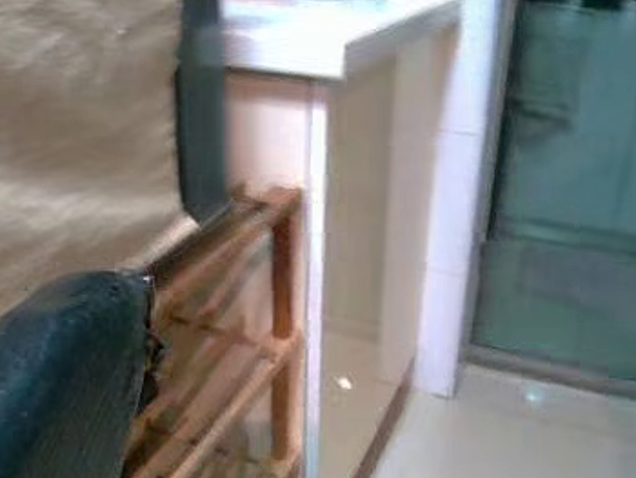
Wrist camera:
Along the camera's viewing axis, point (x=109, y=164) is 48.7 centimeters out.
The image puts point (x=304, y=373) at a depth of 85.8 centimeters.
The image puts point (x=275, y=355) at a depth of 81.4 centimeters.
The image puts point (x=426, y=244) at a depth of 115.3 centimeters.
